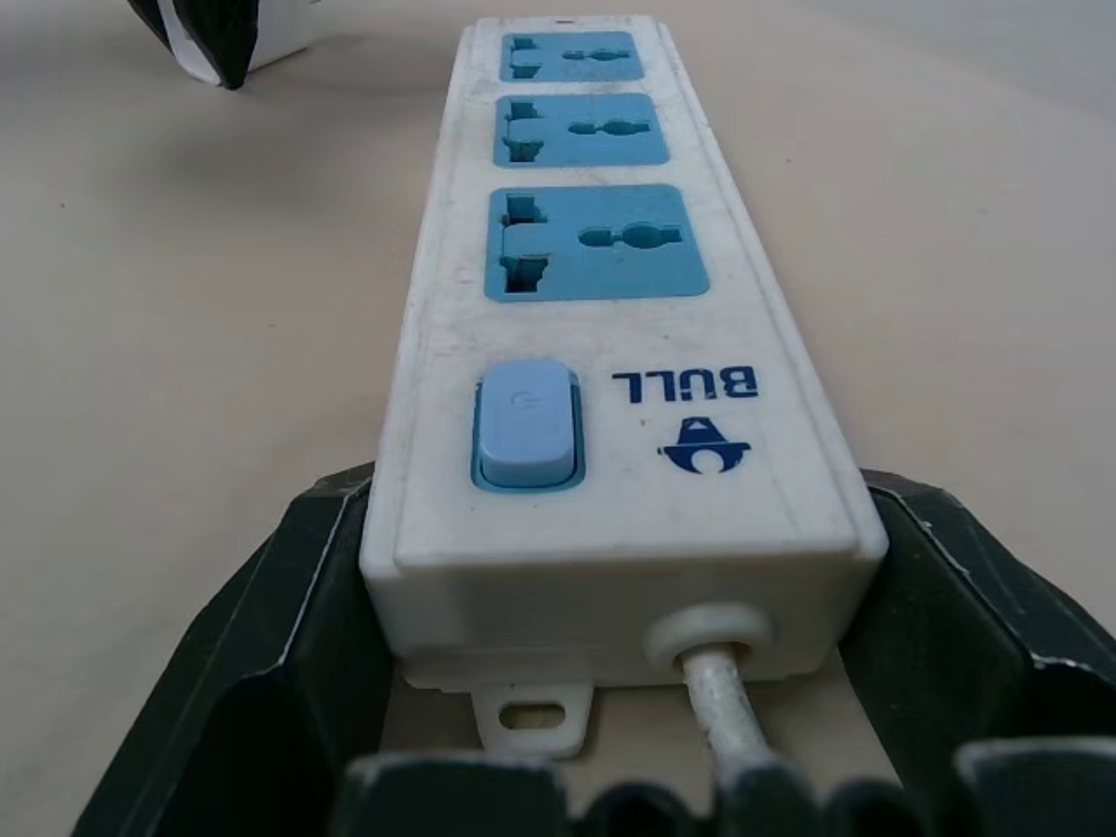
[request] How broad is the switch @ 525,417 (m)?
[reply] 0.010 metres
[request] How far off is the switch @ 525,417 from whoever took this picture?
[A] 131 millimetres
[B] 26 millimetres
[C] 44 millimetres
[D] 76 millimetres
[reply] [D] 76 millimetres
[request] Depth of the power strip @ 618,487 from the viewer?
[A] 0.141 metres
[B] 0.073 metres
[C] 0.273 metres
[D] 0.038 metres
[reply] [B] 0.073 metres
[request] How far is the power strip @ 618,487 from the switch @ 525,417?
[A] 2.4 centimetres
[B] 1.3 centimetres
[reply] [B] 1.3 centimetres
